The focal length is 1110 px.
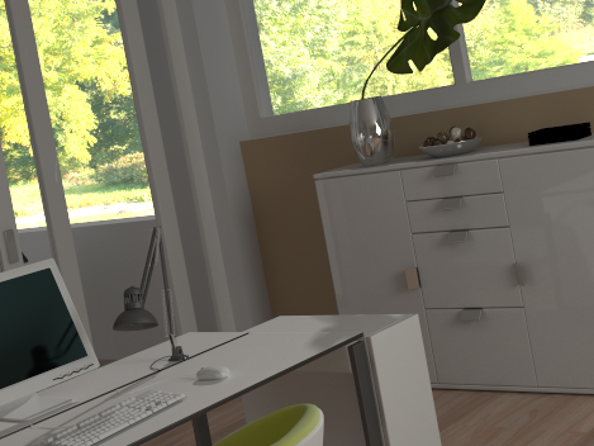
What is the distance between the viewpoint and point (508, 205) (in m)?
5.03

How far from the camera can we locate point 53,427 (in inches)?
125

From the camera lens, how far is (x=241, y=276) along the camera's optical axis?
20.7 ft

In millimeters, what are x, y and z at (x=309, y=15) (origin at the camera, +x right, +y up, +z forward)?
(68, 1131, 6051)

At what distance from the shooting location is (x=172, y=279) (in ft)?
19.6

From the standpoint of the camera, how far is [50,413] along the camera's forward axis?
3355 mm

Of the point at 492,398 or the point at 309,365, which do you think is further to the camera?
the point at 492,398

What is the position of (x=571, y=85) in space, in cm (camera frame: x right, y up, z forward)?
(126, 64, 524)

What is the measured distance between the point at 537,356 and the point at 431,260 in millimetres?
641

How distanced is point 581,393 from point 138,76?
270 centimetres

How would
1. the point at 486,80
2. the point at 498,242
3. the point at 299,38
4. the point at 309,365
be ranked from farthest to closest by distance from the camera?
the point at 299,38, the point at 486,80, the point at 498,242, the point at 309,365

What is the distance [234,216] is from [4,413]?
3.00 meters

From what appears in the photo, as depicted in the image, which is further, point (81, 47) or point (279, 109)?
point (279, 109)

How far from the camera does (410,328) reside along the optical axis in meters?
3.93

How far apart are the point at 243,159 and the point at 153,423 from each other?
11.3 feet

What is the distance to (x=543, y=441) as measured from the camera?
4.52 m

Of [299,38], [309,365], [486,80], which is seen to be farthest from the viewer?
[299,38]

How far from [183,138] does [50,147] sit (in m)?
1.01

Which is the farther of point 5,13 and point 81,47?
point 81,47

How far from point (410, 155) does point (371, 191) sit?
1.29ft

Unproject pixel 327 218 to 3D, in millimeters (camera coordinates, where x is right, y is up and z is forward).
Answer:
(148, 26, 5643)

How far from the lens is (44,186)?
5354 millimetres

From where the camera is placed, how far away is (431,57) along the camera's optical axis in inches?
206
